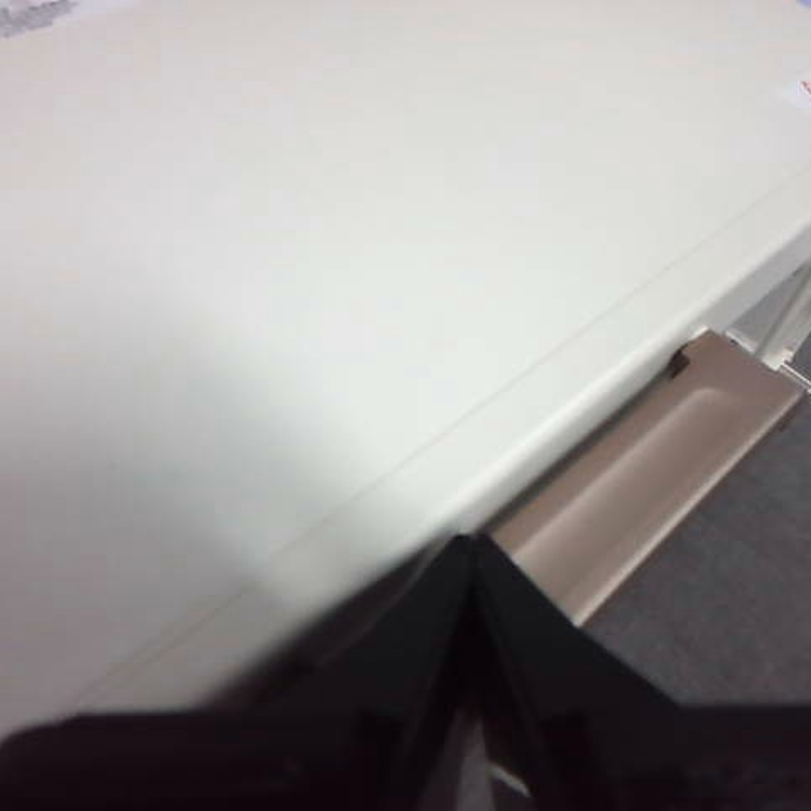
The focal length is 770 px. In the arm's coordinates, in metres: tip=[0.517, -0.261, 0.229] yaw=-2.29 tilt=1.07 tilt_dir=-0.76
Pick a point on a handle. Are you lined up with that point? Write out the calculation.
Handle: at (654, 465)
Going straight down, the gripper lands at: (476, 591)
Offset right in the image ≈ 0.038 m
Offset up in the image ≈ 0.036 m
Image right, in the arm's axes = (cos(yaw), sin(yaw)) = (cos(-2.29), sin(-2.29)) = (-0.659, -0.752)
Image up, in the arm's axes = (-sin(yaw), cos(yaw)) = (0.752, -0.659)
Move = offset right × image right + offset up × image up = 0.038 × (-0.659, -0.752) + 0.036 × (0.752, -0.659) = (0.002, -0.052) m
New position = tip + move = (0.517, -0.261) + (0.002, -0.052) = (0.519, -0.313) m
Distance to move = √(0.002² + (-0.052)²) = 0.052 m
Lined up (within 0.02 m)? 0.052 ≥ 0.02, so no
